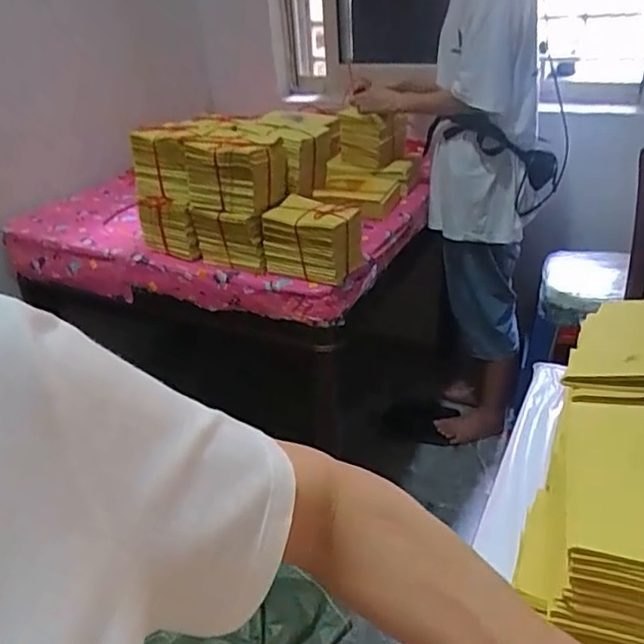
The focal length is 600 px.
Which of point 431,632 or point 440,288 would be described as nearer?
point 431,632

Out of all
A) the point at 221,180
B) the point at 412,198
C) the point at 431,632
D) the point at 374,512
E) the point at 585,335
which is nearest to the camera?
the point at 431,632

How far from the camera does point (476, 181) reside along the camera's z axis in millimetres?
1493

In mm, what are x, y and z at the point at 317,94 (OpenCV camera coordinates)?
(-17, -793, 2103)

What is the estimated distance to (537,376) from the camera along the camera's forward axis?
2.617 ft

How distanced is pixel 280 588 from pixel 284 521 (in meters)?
1.334

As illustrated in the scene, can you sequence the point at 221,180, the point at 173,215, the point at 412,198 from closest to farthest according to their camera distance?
the point at 221,180, the point at 173,215, the point at 412,198

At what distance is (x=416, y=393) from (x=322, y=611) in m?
0.994

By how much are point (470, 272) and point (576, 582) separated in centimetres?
133.9

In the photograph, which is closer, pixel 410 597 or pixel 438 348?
pixel 410 597

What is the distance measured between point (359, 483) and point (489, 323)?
155.7 cm

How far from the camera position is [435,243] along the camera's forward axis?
65.29 inches

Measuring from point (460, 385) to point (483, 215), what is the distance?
816 mm

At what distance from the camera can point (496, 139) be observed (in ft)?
4.660

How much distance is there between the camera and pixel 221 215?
1247 millimetres

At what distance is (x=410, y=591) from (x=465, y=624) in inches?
1.22

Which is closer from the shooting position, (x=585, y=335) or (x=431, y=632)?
(x=431, y=632)

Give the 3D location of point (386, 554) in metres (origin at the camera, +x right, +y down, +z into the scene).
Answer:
(0.035, 0.126, 0.329)

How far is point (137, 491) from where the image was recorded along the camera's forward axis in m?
0.228

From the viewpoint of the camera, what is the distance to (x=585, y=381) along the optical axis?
0.562 meters

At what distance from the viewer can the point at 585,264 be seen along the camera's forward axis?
1.801 m

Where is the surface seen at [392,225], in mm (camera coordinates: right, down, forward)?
(185, -252, 1579)

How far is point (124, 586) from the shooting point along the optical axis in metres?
0.211
